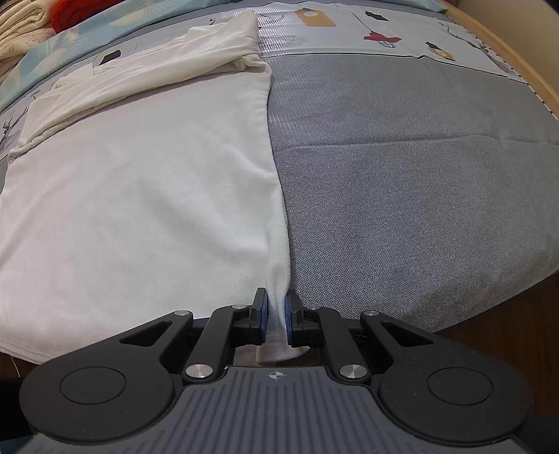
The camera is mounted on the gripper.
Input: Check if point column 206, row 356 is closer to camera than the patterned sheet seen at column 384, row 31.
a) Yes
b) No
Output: a
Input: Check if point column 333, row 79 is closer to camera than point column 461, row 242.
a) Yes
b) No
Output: b
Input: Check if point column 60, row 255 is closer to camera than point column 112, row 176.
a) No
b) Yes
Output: b
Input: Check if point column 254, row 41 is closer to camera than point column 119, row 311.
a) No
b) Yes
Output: a
